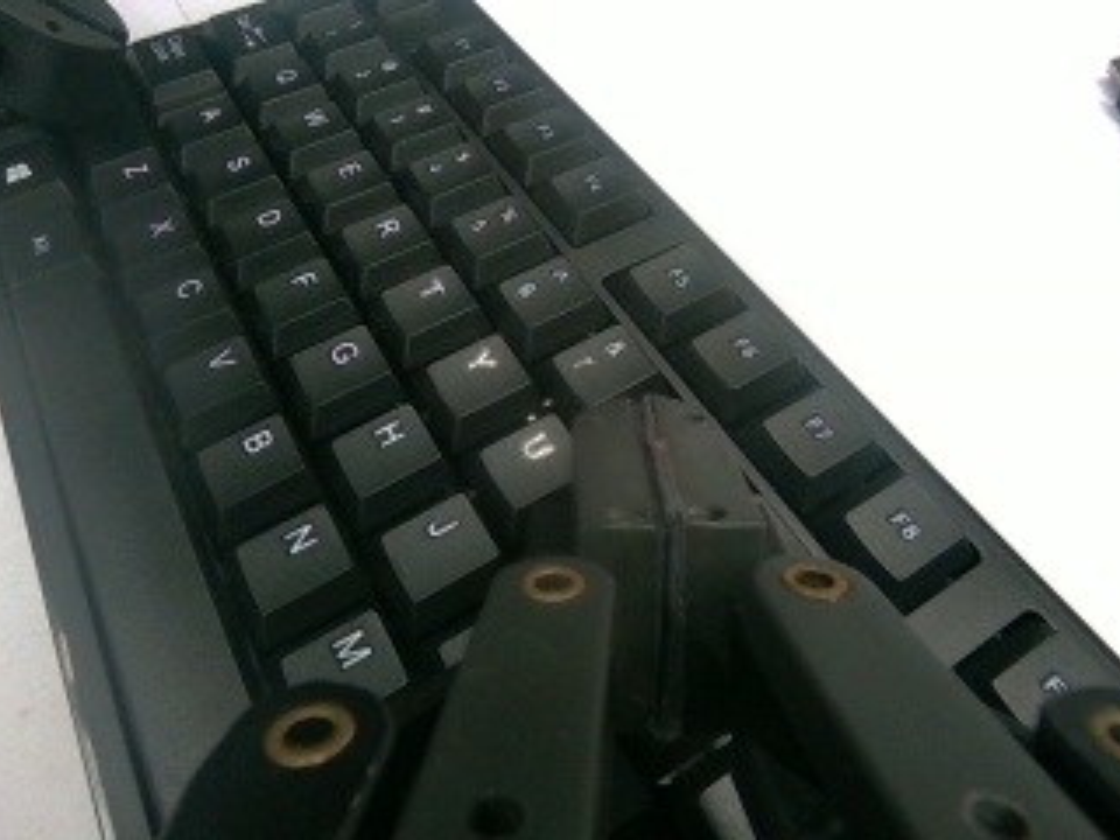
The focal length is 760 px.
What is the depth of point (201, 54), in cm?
17.6
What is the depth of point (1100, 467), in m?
0.145
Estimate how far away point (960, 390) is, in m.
0.154
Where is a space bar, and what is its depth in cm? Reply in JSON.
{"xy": [176, 677], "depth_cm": 10.3}
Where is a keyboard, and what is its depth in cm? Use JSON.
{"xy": [327, 274], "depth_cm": 14.0}
